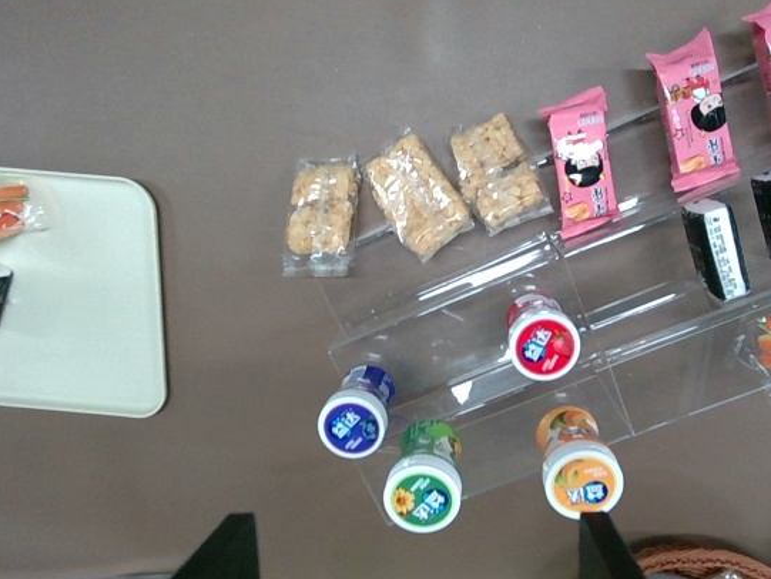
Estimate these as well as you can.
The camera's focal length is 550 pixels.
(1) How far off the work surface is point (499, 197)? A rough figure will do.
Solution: 2 in
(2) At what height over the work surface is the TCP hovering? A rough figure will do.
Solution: 17 in
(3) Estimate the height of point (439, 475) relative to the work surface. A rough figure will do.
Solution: 9 in
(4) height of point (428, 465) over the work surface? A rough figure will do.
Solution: 9 in
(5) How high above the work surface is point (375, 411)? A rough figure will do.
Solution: 7 in
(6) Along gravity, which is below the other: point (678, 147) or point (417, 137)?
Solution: point (417, 137)
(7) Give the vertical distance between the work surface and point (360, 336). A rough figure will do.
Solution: 0 in
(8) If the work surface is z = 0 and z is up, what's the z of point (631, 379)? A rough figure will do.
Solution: 0 in
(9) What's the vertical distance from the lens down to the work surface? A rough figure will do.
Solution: 23 in
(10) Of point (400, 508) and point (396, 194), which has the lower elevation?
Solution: point (396, 194)
